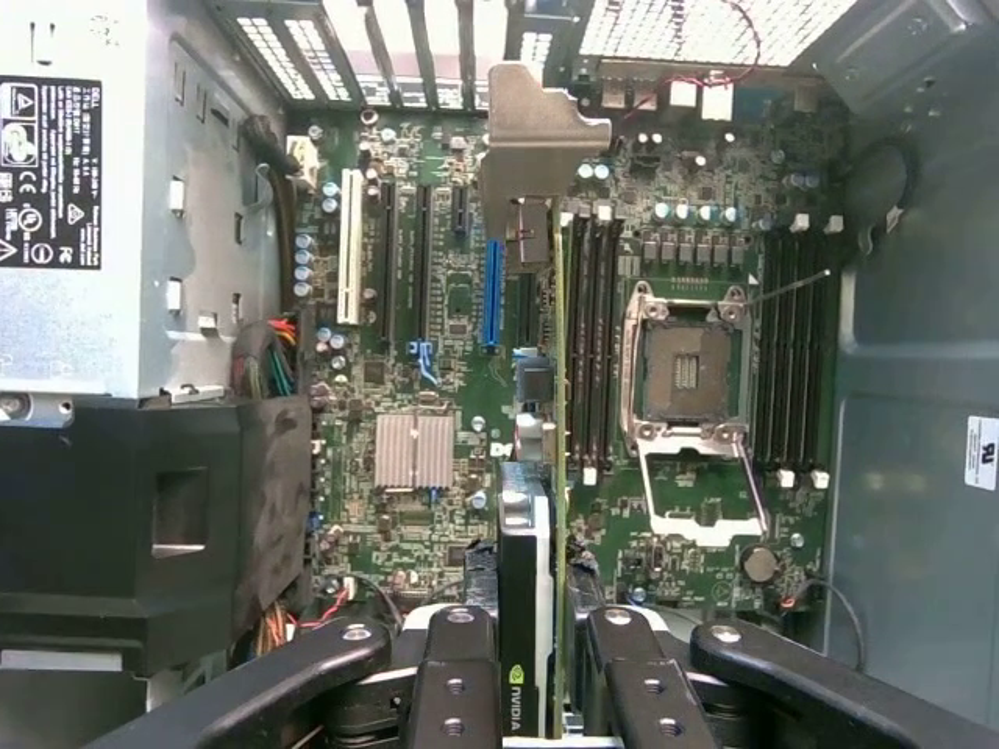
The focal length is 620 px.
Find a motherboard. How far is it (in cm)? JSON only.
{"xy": [703, 219], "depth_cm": 35.6}
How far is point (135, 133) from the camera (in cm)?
20.9
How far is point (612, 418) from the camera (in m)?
0.360
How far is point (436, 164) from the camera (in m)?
0.355
